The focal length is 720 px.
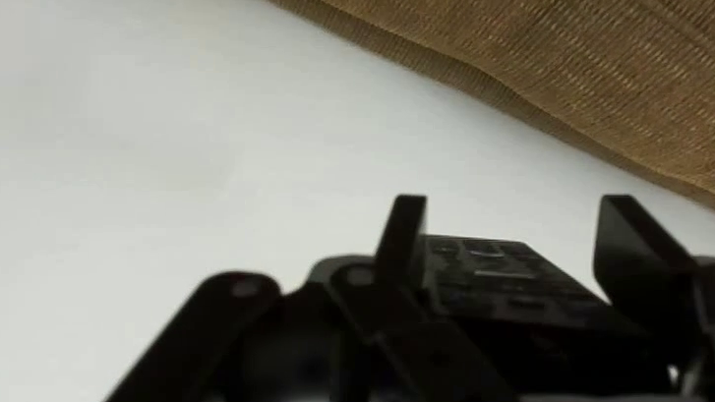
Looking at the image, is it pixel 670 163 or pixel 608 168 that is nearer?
pixel 670 163

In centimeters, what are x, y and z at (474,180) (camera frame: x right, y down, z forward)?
(9.9, -1.8, 60.4)

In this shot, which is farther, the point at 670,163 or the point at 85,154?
the point at 85,154

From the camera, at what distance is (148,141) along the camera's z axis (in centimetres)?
59.6

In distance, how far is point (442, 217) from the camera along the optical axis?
619 mm

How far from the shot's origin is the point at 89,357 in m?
0.677

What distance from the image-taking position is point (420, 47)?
0.535 metres

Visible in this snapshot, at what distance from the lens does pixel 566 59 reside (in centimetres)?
42.3

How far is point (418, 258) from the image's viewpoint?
14.0cm

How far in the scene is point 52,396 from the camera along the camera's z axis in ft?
2.267

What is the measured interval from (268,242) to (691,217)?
14.04 inches

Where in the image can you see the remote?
(507,280)

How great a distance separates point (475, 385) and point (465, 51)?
39.9 cm

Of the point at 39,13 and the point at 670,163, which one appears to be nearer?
the point at 670,163

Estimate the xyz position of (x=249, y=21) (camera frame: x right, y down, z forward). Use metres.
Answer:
(-0.084, -0.141, 0.559)

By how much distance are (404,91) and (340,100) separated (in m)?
0.052

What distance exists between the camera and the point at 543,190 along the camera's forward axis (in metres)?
0.608

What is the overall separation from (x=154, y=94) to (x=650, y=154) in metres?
0.376
